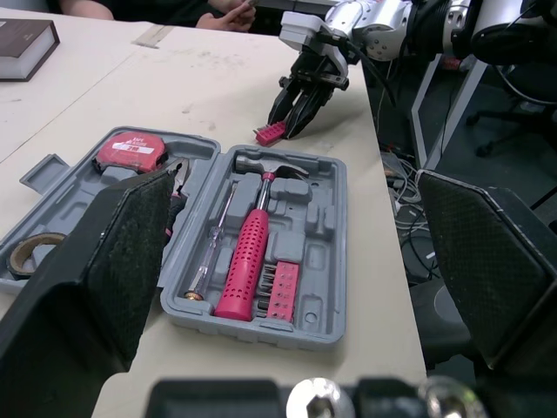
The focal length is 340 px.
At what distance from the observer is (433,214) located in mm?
92

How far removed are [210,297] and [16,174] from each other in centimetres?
25.8

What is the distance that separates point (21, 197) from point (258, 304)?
0.836 ft

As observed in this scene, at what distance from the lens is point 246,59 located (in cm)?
58.4

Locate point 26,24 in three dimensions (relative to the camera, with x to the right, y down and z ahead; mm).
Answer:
(-410, -295, 558)

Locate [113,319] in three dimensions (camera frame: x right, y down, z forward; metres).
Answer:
(-0.031, 0.021, 0.063)

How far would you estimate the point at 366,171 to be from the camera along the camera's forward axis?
392 millimetres

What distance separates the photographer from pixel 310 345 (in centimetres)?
21.2

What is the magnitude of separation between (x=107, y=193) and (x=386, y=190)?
33.1 cm

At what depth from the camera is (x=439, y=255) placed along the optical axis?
89mm

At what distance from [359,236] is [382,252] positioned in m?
0.026

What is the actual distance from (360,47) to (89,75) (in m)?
0.394

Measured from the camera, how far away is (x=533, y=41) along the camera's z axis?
31.6cm

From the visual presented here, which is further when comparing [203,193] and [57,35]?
[57,35]

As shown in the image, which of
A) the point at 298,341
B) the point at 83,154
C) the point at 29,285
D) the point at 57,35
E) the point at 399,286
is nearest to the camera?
the point at 29,285

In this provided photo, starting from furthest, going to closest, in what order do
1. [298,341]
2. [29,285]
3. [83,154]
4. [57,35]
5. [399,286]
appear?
[57,35], [83,154], [399,286], [298,341], [29,285]

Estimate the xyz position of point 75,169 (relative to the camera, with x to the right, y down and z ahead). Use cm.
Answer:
(-18.3, -3.3, 30.9)

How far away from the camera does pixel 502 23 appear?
0.319m

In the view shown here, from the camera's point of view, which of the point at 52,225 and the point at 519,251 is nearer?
the point at 519,251

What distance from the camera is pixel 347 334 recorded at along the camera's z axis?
23.7 cm

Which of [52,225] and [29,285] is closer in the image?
[29,285]

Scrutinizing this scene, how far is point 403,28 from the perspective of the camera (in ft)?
1.229

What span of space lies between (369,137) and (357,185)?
0.102 m
